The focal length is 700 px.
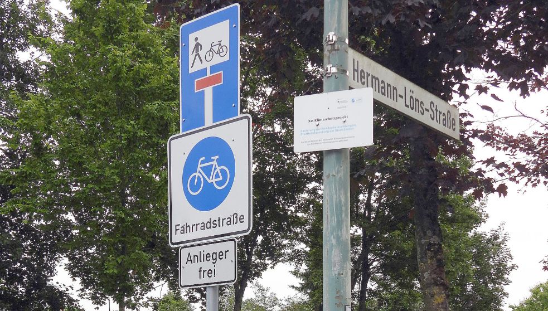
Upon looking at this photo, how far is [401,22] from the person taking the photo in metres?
9.48

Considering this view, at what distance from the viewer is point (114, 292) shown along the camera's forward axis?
20953 millimetres

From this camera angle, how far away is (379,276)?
30594 millimetres

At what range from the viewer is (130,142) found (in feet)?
67.9

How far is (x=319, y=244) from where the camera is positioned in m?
29.4

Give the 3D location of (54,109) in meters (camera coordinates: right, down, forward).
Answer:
(-6.54, -1.37, 20.84)

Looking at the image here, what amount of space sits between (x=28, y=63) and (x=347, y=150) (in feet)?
84.8

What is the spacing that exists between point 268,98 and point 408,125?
4072mm

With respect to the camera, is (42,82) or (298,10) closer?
(298,10)

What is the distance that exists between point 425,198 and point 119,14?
14.2 metres

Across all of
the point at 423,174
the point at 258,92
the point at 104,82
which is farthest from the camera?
the point at 258,92

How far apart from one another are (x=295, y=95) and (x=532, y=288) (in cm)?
5250

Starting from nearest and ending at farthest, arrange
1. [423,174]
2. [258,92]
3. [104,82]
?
[423,174], [104,82], [258,92]

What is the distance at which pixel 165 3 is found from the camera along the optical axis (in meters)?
11.8

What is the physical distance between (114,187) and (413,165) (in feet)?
42.7

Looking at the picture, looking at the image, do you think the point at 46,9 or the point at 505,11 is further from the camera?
the point at 46,9

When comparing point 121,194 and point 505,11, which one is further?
point 121,194

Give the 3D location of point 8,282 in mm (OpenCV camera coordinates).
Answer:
(-9781, 4695, 25734)

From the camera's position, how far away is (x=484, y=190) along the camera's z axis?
1070cm

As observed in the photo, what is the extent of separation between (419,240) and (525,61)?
3.26 metres

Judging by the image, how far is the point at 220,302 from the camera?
30953 mm

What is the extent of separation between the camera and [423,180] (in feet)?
32.4

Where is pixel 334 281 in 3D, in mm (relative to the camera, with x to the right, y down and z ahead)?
(350, 724, 4020)
